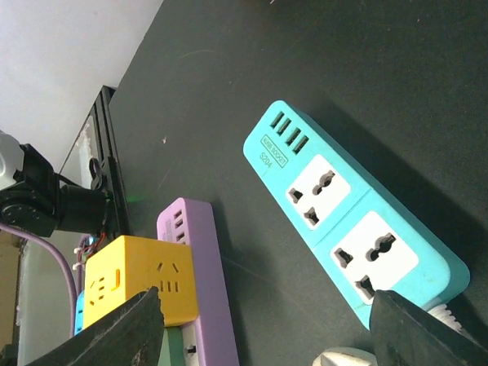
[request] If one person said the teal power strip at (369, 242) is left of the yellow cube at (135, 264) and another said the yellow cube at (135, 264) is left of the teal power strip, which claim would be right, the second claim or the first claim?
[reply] The second claim.
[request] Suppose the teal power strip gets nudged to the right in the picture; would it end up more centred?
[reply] No.
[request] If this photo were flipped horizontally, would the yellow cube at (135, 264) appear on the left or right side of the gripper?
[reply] Right.
